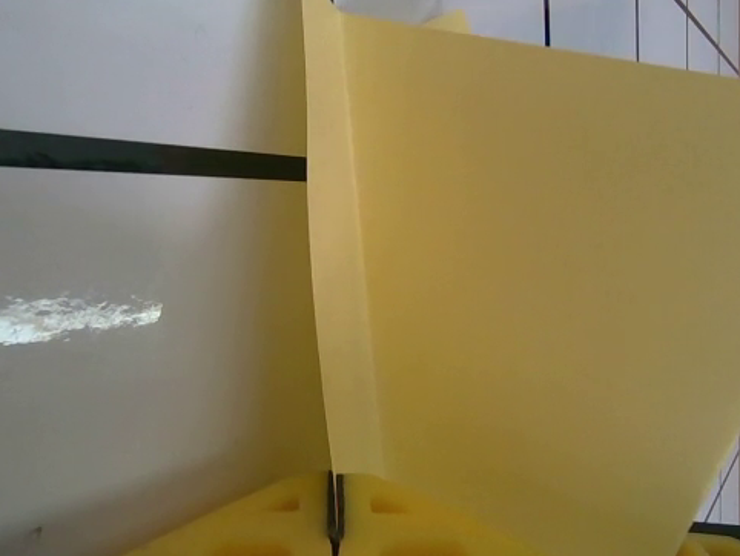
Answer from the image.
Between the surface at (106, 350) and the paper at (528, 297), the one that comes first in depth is the surface at (106, 350).
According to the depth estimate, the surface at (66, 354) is 67 millimetres from the camera.
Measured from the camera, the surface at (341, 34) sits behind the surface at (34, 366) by 39 millimetres.
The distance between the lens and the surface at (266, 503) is 79 millimetres.
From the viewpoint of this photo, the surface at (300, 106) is 98 millimetres away.
